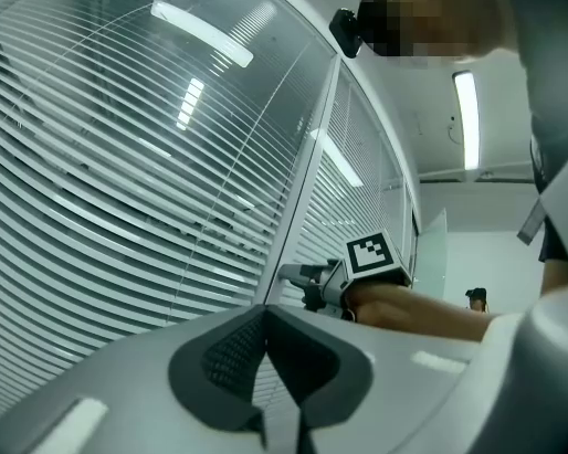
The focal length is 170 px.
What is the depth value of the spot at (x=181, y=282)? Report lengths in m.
Looks like 0.24 m.

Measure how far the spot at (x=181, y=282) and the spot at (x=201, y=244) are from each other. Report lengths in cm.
Estimated: 7 cm.

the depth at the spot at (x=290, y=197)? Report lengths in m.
Roughly 0.40 m.

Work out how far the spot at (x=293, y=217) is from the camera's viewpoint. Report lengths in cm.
About 38 cm from the camera.

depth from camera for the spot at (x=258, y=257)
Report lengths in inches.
Around 14 in.

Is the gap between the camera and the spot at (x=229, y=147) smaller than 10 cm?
no

